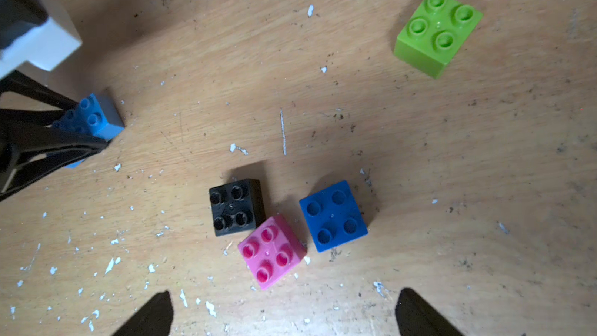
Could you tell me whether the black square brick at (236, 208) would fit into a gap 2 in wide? Yes
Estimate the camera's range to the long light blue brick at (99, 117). Around 21.5 cm
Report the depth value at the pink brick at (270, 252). Around 15.7 cm
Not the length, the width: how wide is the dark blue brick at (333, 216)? Around 3.2 cm
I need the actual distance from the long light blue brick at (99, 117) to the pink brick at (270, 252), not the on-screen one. Around 18.4 cm
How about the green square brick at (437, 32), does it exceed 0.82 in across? Yes
